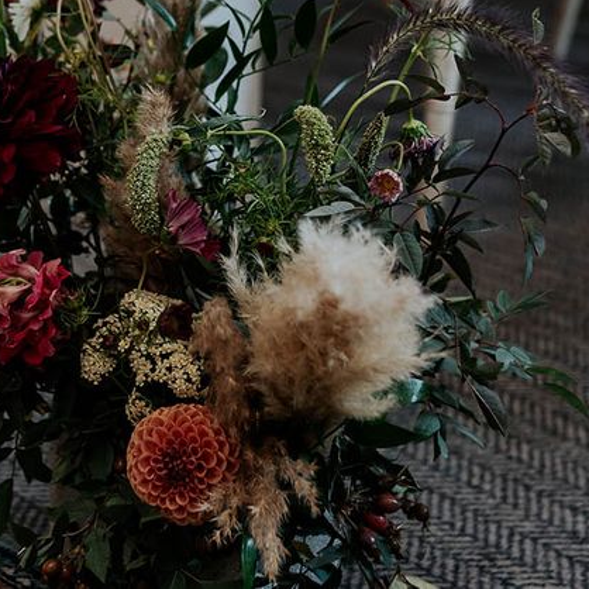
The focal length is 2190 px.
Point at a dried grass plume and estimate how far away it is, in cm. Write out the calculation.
Location: (331, 326)
Endpoints: (302, 414), (364, 230)
Span in the image = √((364 - 302)² + (414 - 230)²) = 194 px
Real span ≈ 13.1 cm
Distance from the camera = focal length · real span / span in the image = 2190 · 13.1 / 194 = 147.9 cm
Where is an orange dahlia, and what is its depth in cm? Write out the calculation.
Location: (179, 461)
Endpoints: (176, 523), (182, 405)
Span in the image = √((182 - 176)² + (523 - 405)²) = 118 px
Real span ≈ 8.3 cm
Distance from the camera = focal length · real span / span in the image = 2190 · 8.3 / 118 = 154.0 cm
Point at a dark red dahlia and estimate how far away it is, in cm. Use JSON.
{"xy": [3, 128], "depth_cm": 161.2}
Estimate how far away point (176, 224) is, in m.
1.58
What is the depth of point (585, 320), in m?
2.37
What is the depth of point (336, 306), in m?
1.47
